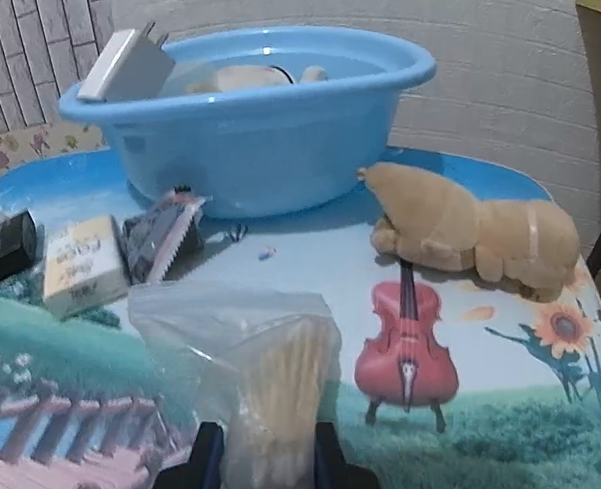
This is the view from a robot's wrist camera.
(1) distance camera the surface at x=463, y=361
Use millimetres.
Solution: It's roughly 167 mm from the lens.
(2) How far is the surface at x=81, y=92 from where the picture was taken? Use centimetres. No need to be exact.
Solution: It's about 19 cm away.
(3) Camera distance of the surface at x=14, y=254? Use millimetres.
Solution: That's 223 mm.
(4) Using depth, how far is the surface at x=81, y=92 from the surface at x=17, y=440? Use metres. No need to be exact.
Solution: That's roughly 0.18 m.
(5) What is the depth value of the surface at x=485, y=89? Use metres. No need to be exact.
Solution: Roughly 0.70 m.
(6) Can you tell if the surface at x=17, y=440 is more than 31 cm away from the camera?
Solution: No
